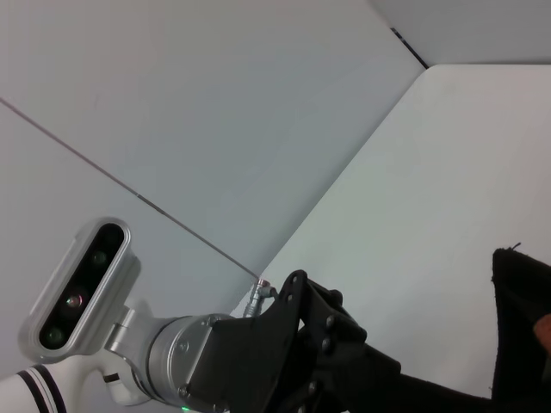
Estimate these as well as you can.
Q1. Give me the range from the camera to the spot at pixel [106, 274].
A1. 30.6 centimetres

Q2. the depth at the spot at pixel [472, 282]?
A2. 46.3 centimetres

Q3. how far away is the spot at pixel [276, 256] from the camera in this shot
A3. 76.1 centimetres

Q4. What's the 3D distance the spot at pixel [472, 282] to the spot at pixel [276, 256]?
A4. 34.6 centimetres

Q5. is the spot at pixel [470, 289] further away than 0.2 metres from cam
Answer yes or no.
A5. yes

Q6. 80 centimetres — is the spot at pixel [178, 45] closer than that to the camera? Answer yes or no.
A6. yes

